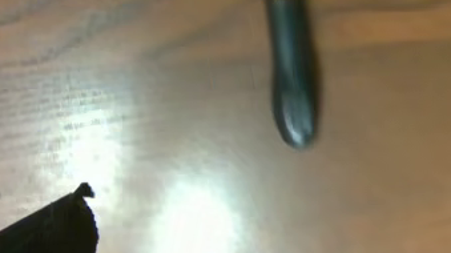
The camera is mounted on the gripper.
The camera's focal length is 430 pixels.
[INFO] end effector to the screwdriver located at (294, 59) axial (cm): 11.2
